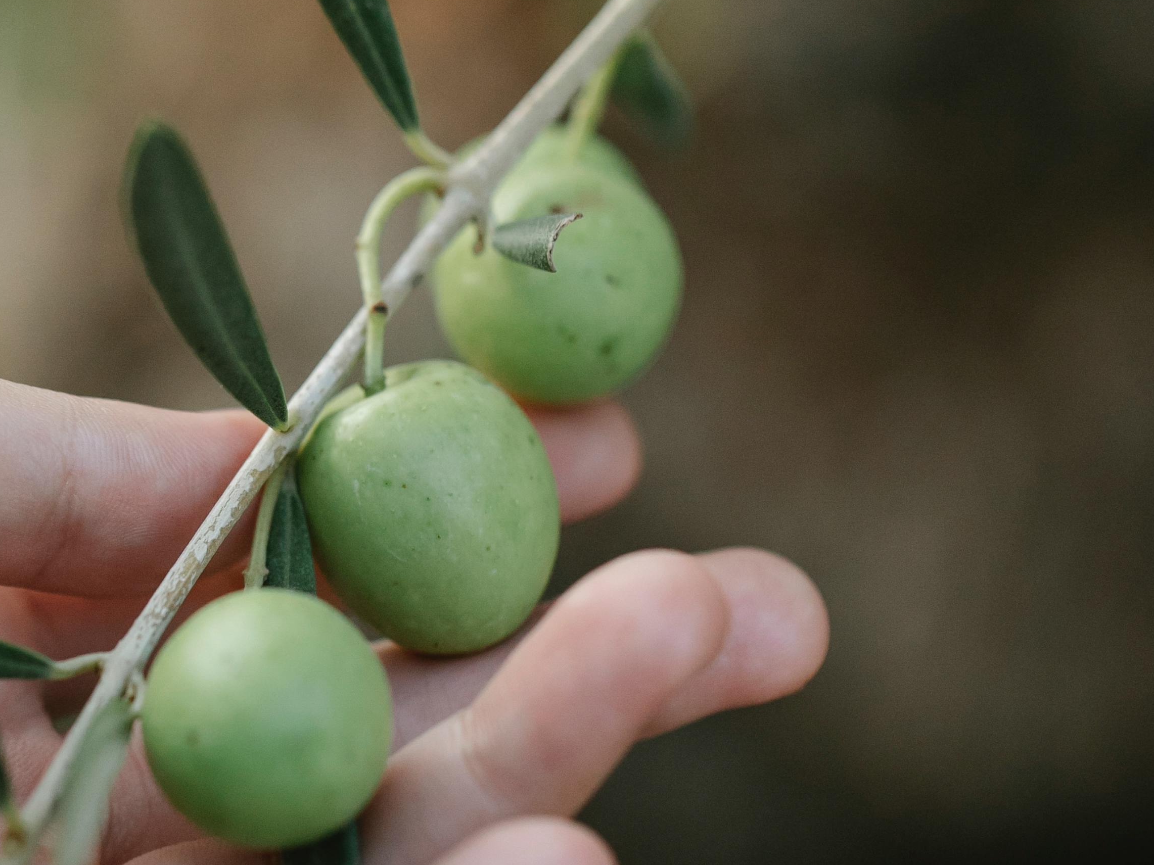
Width-wise, the small green olive at (432, 507) comes in at 2 centimeters.
As the crow flies, the small green olive at (432, 507) to the olive stalk at (373, 259) is 2 centimeters.
